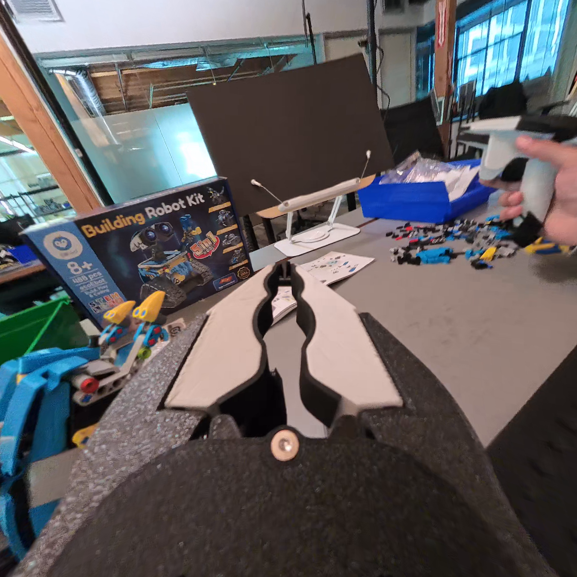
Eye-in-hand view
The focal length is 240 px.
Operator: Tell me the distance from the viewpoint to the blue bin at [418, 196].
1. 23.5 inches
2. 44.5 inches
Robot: 1
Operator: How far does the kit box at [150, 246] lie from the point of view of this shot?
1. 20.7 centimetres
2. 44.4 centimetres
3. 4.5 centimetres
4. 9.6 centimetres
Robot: 2
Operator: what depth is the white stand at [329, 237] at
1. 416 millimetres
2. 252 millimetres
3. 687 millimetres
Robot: 3
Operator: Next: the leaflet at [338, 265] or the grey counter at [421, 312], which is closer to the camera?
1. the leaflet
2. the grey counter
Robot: 2
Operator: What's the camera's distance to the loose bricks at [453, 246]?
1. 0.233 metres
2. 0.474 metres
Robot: 2
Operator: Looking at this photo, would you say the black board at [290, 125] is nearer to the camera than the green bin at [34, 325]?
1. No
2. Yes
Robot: 1
